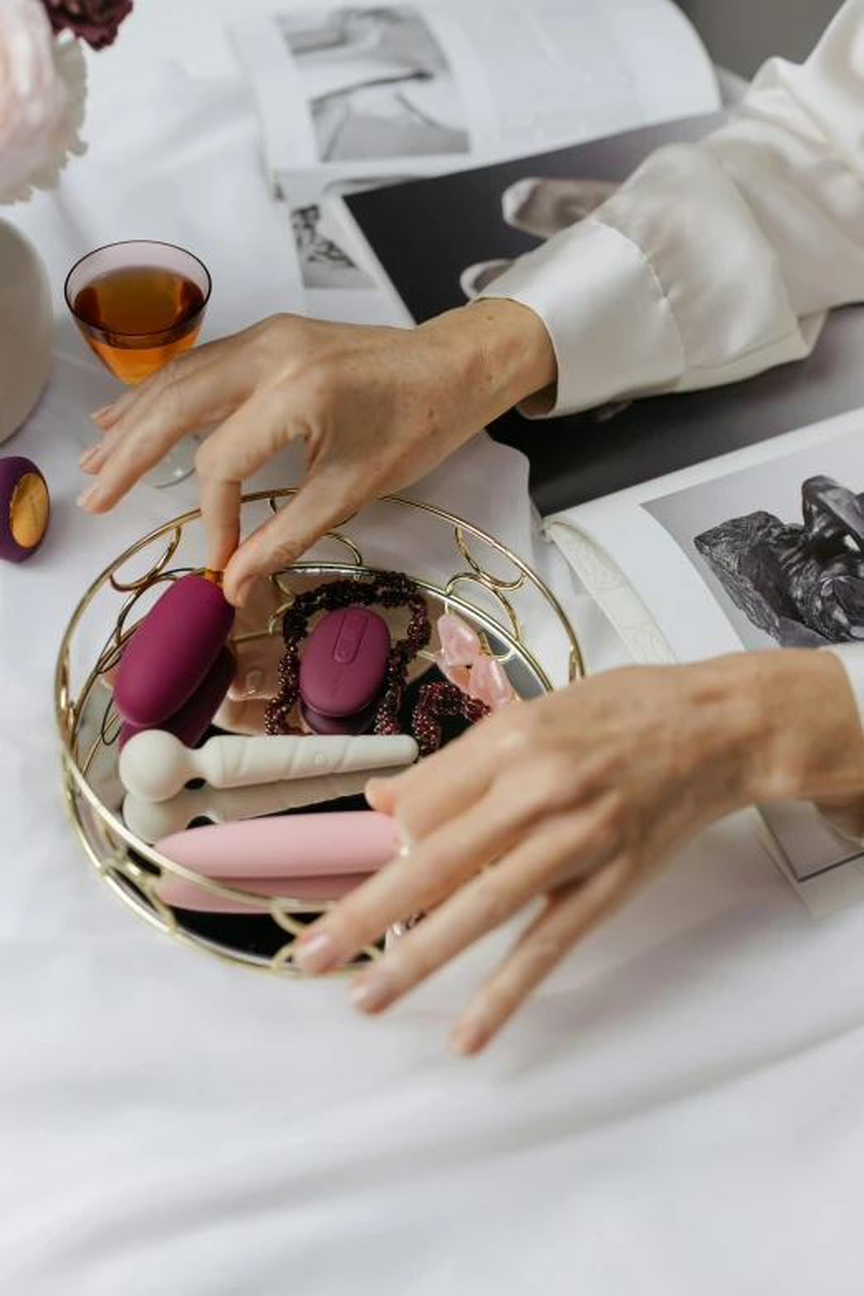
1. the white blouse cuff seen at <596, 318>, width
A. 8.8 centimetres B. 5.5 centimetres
A.
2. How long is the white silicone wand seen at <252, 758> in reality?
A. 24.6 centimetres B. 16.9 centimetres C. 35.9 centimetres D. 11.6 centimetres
D.
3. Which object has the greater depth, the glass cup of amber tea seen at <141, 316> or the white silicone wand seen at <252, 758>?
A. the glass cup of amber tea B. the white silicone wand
A.
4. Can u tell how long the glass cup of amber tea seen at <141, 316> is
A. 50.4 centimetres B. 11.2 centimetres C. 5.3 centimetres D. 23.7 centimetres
B.
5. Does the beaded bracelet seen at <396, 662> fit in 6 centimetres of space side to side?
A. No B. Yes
A.
